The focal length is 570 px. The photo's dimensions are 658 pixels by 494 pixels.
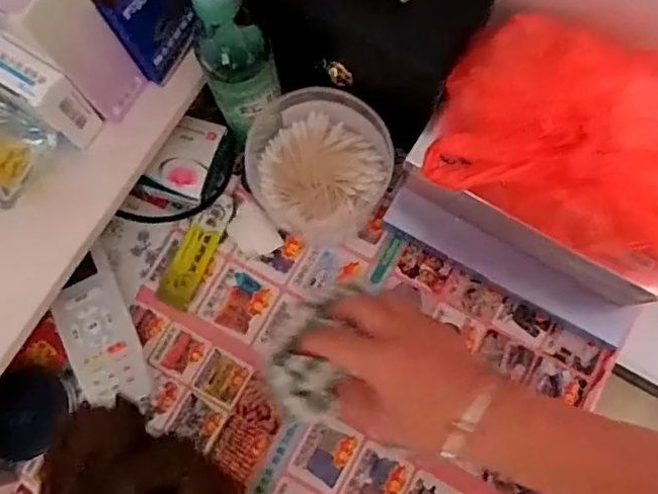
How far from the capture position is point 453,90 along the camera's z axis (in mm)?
336

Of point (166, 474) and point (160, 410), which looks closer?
point (166, 474)

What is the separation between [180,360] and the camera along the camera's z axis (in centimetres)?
45.2

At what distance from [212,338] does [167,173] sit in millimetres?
134

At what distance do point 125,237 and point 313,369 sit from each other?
8.39 inches

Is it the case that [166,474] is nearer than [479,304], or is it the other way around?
[166,474]

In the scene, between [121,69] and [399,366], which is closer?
[399,366]

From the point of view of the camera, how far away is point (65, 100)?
0.34 metres

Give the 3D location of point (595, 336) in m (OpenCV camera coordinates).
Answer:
(0.207, 0.069, 0.436)

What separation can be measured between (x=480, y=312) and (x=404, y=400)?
6.16 inches

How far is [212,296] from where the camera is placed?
462 mm

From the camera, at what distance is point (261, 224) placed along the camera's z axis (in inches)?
18.25

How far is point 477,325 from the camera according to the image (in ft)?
1.48

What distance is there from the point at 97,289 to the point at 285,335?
0.547 feet

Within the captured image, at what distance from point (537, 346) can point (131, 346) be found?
0.31 m

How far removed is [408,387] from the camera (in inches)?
12.57

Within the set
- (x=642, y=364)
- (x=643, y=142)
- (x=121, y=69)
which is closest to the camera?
(x=643, y=142)

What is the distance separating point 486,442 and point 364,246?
206 millimetres

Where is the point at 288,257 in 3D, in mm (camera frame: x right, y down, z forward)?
(-33, 9, 464)

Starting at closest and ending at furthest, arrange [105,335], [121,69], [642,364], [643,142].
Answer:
[643,142], [121,69], [105,335], [642,364]

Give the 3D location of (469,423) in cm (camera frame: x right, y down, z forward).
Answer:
(7.4, 9.3, 30.0)

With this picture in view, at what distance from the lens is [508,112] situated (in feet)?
1.01

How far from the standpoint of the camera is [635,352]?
98.5 centimetres
